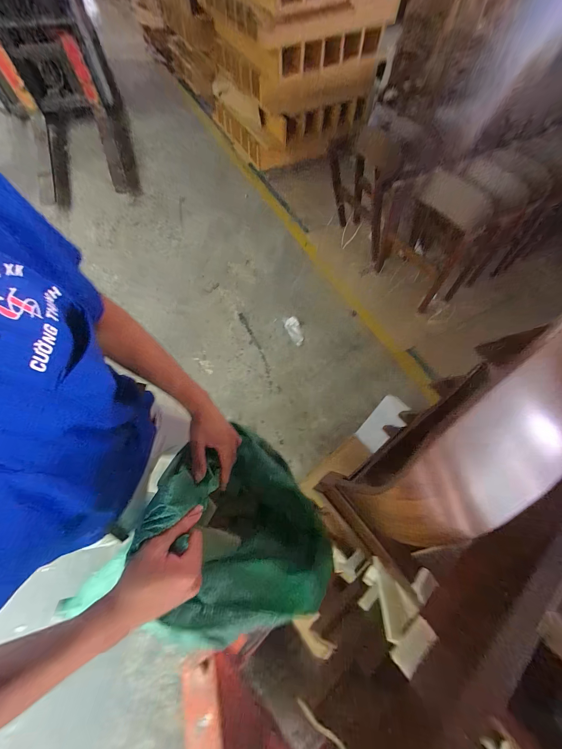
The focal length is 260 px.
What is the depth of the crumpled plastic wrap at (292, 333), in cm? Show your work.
Opposite edges: (287, 317), (302, 344)
Actual size ≈ 20.8 cm
Size in pixels = √((302 − 287)² + (344 − 317)²) = 31 px
Depth = focal length × actual size ÷ size in pixels = 260 × 20.8 ÷ 31 = 174.5 cm
